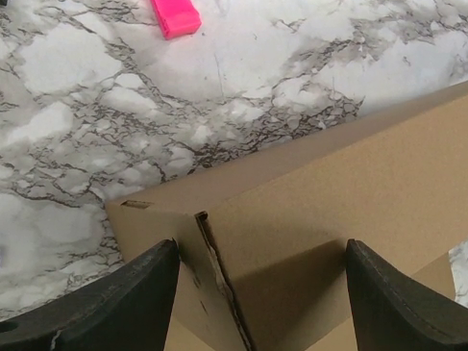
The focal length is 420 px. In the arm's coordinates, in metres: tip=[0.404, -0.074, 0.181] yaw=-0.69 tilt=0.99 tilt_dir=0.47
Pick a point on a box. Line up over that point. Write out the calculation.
Box: at (403, 179)
Where the gripper would land: (260, 248)
Gap right in the picture ≈ 0.053 m
Gap up in the picture ≈ 0.025 m
Picture right, in the arm's axes = (cos(yaw), sin(yaw)) = (cos(-0.69), sin(-0.69)) = (0.771, -0.637)
Picture up, in the arm's axes = (-sin(yaw), cos(yaw)) = (0.637, 0.771)
Move = gap right × picture right + gap up × picture up = 0.053 × (0.771, -0.637) + 0.025 × (0.637, 0.771) = (0.057, -0.014) m
New position = tip + move = (0.404, -0.074) + (0.057, -0.014) = (0.461, -0.088) m
Length of the move = √(0.057² + (-0.014)²) = 0.059 m
Lined up before moving (within 0.02 m)? 0.059 ≥ 0.02, so no
